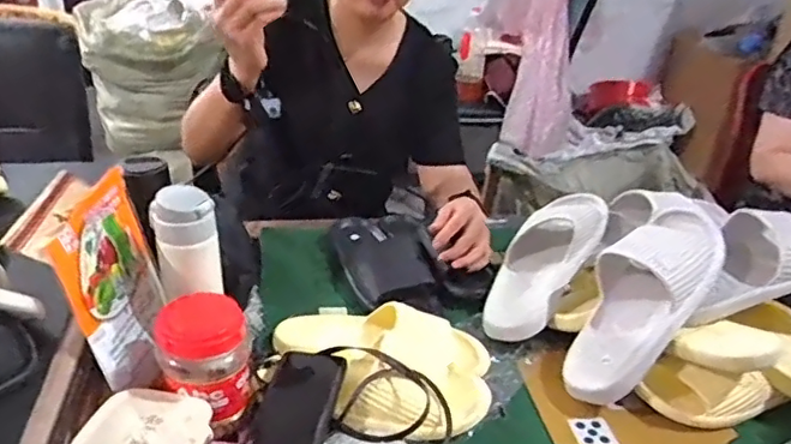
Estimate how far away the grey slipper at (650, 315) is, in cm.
80.9
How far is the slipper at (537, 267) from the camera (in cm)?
94.5
